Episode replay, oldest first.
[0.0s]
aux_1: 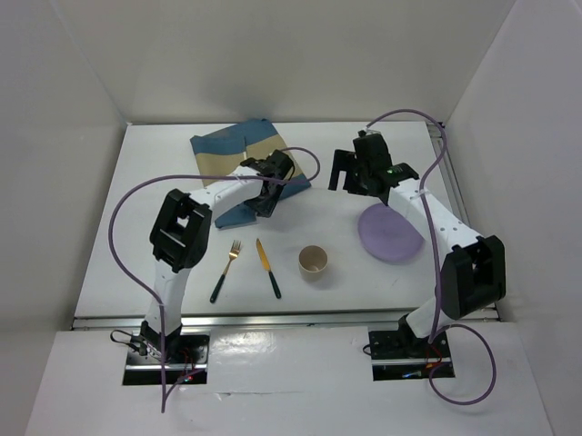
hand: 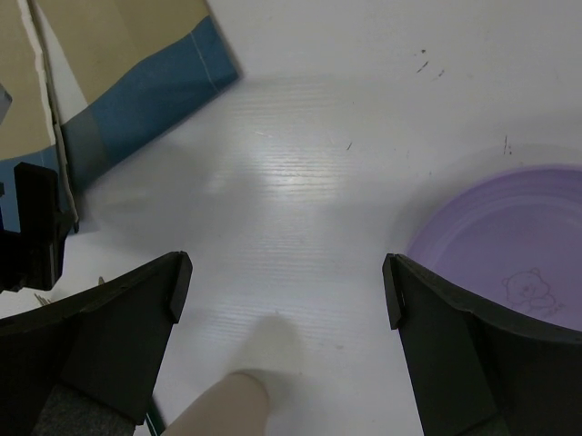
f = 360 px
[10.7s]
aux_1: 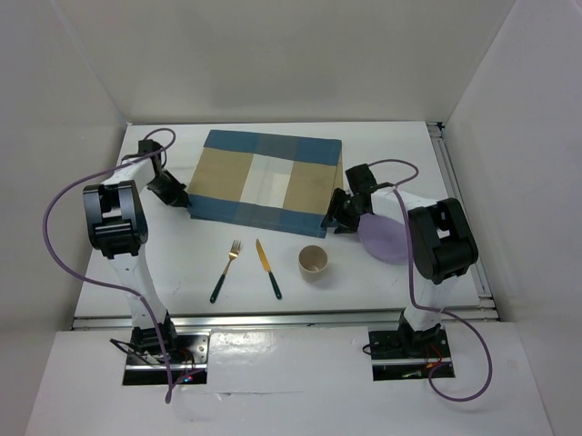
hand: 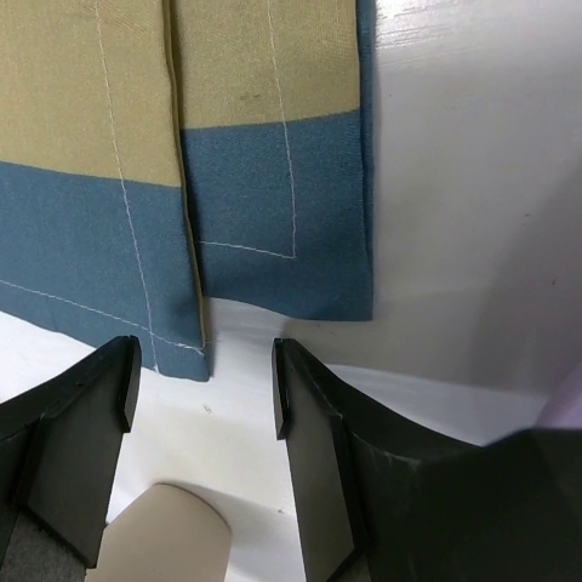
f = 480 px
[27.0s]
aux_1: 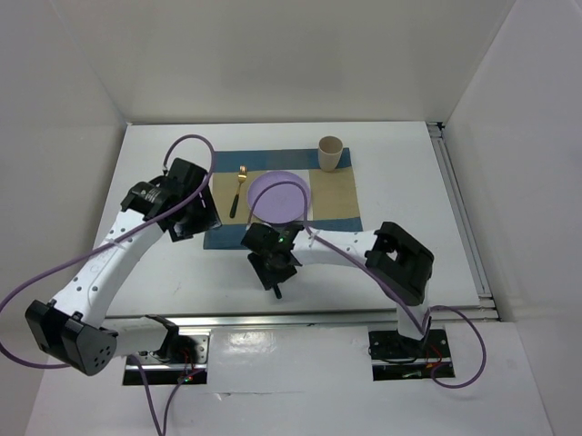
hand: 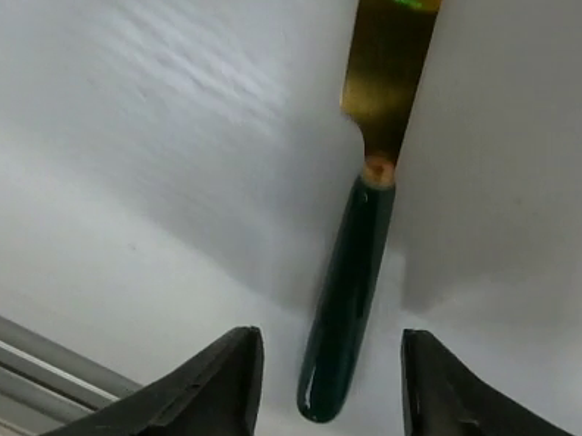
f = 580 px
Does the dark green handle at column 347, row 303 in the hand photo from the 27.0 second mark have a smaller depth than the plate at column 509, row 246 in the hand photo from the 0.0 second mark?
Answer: Yep.
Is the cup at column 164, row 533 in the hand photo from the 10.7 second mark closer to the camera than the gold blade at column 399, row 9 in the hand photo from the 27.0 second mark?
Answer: Nope.
